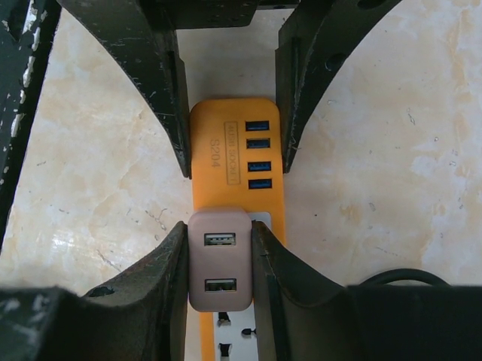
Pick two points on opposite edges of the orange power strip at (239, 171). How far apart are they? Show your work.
Real span ≈ 4.7 cm
Edge pixels: (192, 174), (282, 169)
Span in the image = √((282 - 192)² + (174 - 169)²) = 90 px
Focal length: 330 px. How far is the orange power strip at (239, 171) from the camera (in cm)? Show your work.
Depth = focal length · real span / span in the image = 330 · 4.7 / 90 = 17.2 cm
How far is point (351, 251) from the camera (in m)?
0.207
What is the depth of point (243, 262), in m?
0.128
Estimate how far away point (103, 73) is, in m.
0.201
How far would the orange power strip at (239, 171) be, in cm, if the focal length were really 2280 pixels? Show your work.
Depth = focal length · real span / span in the image = 2280 · 4.7 / 90 = 119.1 cm
